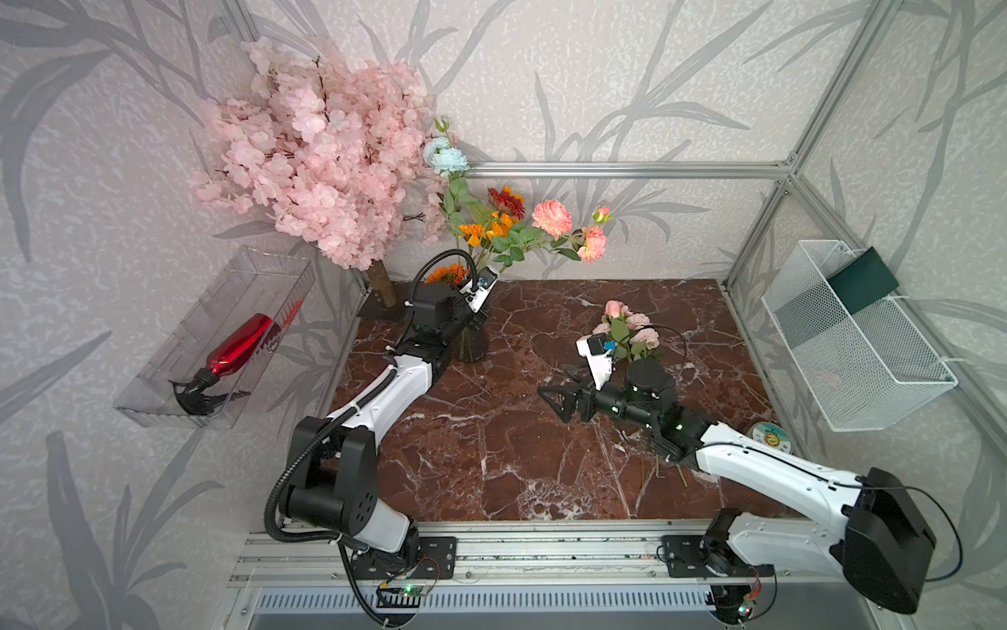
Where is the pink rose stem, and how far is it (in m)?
(613, 308), 1.047 m
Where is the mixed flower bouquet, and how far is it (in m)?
(496, 231), 0.808 m
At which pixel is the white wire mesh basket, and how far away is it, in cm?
(875, 360), 61.4 cm
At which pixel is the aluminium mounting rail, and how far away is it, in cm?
(609, 554), 76.6 cm
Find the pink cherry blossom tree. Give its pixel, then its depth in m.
(355, 183), 0.808 m
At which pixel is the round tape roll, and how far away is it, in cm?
(769, 433), 82.8 cm
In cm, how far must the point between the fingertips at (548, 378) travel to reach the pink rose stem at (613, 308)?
39.5
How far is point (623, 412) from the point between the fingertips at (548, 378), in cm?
15.5
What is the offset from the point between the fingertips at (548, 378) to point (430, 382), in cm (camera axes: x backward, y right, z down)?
10.2, -19.8, -1.1
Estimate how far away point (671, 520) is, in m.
0.81
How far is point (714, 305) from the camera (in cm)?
118.5
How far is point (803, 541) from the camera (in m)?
0.52
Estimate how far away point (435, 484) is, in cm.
84.1
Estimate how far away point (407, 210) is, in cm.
107.2
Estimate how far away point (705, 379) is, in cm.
101.4
